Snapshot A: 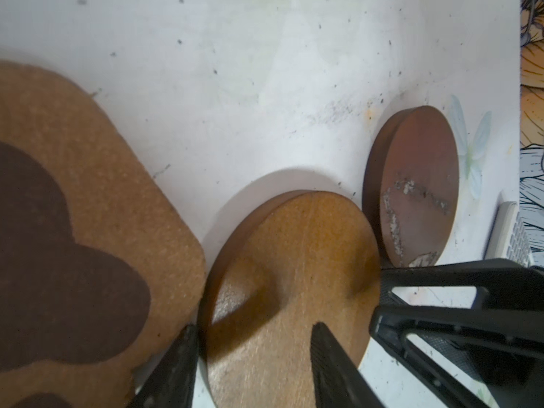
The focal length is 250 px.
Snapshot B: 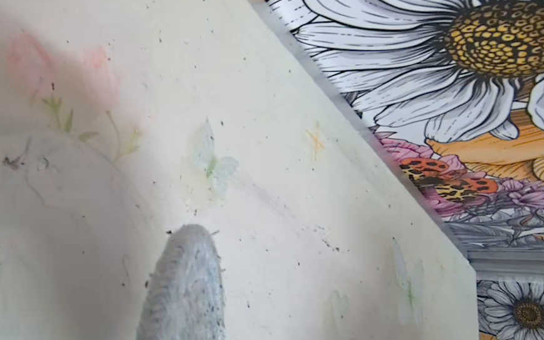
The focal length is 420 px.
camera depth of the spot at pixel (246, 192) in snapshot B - 29.5 centimetres
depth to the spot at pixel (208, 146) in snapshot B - 26.5 centimetres
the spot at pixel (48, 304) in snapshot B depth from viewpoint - 15.8 centimetres
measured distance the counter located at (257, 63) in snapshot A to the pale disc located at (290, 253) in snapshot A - 7.7 centimetres
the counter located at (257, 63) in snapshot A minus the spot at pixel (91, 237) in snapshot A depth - 3.4 centimetres
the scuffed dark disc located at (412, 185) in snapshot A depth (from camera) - 16.4 centimetres
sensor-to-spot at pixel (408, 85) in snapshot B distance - 48.4 centimetres
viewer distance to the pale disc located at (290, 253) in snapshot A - 10.7 centimetres
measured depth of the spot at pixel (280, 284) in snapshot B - 31.9 centimetres
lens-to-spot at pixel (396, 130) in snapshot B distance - 56.4 centimetres
